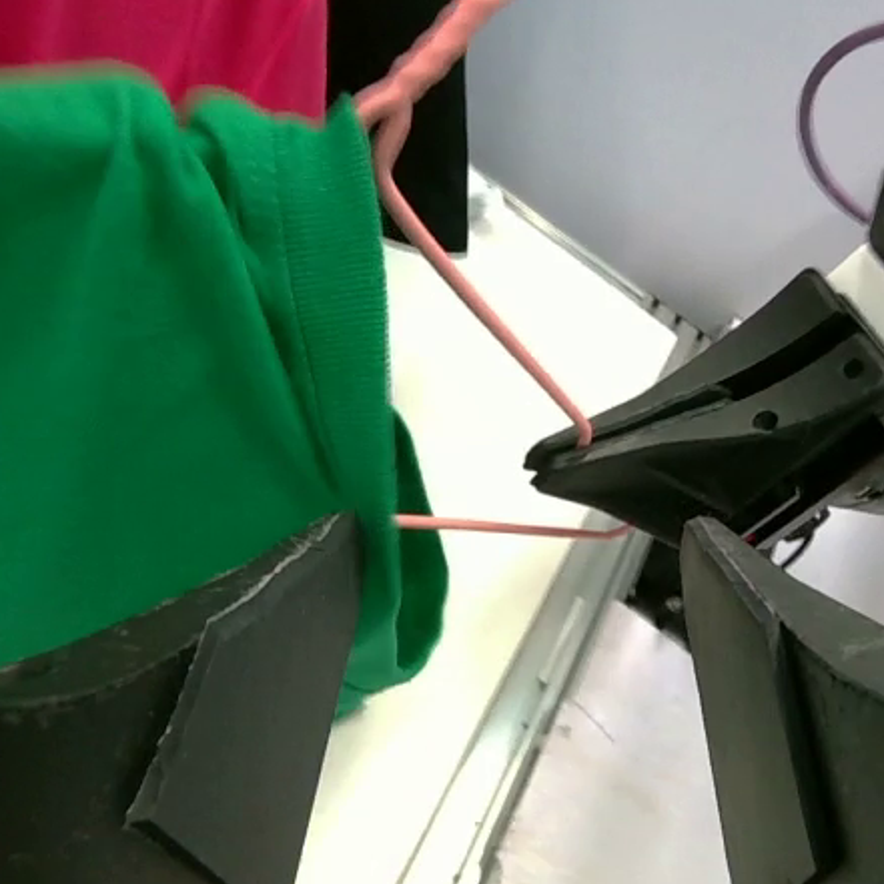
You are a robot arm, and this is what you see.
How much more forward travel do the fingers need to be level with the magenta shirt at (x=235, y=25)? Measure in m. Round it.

approx. 0.26 m

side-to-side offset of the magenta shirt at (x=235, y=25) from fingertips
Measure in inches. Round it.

left: 5 in

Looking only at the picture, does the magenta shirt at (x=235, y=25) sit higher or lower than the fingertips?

higher

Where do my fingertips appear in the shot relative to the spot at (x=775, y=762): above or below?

above

